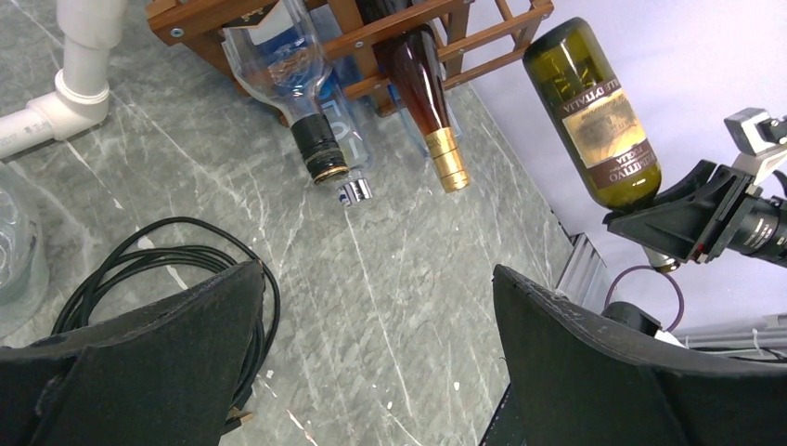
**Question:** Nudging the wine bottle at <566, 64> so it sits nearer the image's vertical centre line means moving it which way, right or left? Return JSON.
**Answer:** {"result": "left"}

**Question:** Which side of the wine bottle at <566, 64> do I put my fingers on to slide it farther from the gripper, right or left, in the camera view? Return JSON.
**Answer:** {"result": "left"}

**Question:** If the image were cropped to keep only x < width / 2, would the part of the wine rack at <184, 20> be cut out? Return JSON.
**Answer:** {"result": "no"}

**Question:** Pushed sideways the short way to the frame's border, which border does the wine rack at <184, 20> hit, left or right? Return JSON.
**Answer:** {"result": "left"}

